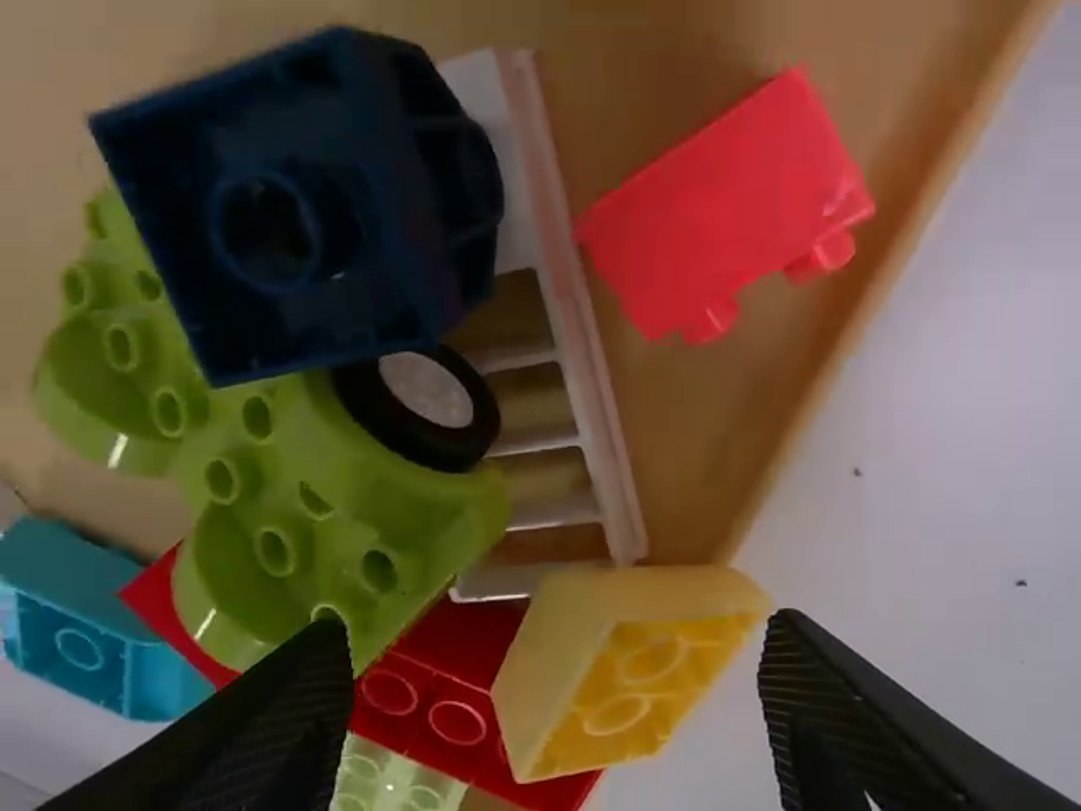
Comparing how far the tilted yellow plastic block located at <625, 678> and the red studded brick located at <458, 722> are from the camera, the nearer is the tilted yellow plastic block.
